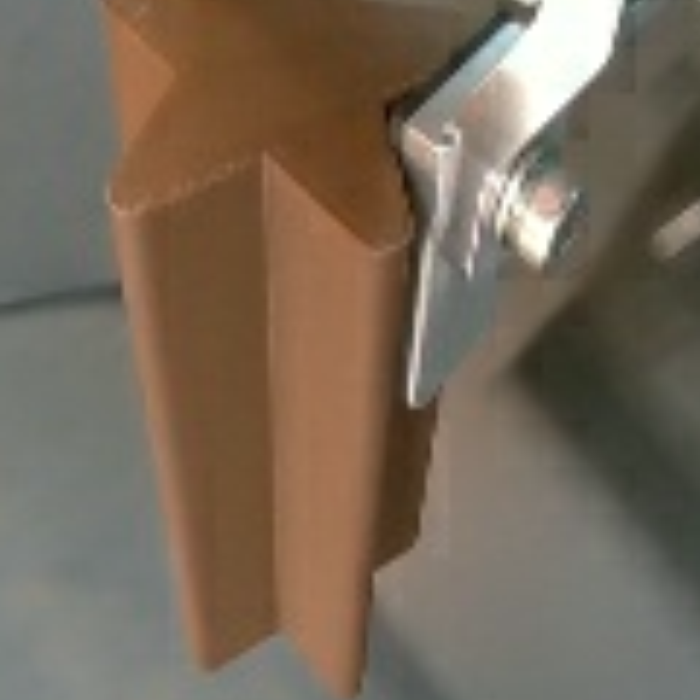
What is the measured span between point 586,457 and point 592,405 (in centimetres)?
1.8

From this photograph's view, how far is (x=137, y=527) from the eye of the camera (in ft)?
1.426

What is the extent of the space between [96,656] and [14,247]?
0.534 ft

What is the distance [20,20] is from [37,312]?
11.7 cm

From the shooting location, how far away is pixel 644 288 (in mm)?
361

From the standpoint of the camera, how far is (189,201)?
108 millimetres

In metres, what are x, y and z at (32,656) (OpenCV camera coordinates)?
(-0.147, 0.107, 0.408)

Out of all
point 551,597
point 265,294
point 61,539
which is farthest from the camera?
point 61,539

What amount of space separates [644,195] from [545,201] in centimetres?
27.1

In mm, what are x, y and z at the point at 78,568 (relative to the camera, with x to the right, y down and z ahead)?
(-130, 79, 425)

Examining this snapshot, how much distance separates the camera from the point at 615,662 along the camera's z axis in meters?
0.379

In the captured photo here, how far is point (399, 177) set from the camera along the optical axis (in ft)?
0.365

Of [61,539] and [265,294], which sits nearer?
[265,294]

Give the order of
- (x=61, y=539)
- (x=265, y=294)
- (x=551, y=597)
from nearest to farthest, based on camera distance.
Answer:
(x=265, y=294), (x=551, y=597), (x=61, y=539)

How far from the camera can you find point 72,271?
1.537ft

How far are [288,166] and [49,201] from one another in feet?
1.223

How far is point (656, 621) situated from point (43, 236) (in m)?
0.319

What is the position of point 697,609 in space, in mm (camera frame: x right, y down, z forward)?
(123, 70, 328)

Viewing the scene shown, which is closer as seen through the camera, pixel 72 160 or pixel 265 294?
pixel 265 294

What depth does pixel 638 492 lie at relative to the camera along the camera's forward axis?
0.342m

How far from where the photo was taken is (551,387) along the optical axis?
356 mm

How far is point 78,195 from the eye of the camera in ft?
1.484
